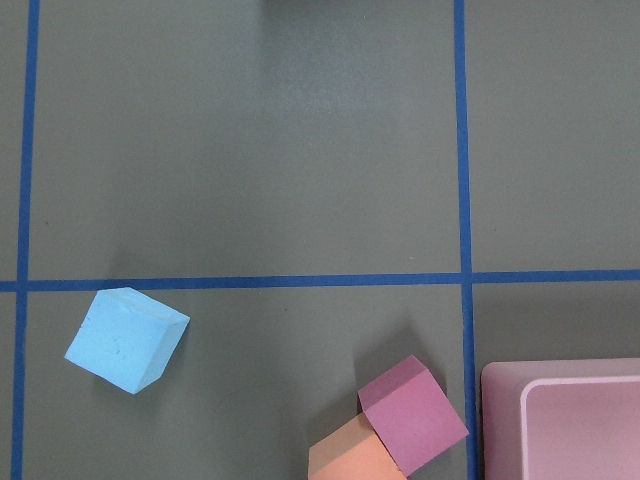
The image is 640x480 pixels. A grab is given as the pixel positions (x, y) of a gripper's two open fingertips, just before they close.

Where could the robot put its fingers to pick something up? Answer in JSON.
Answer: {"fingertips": [[98, 378], [160, 290]]}

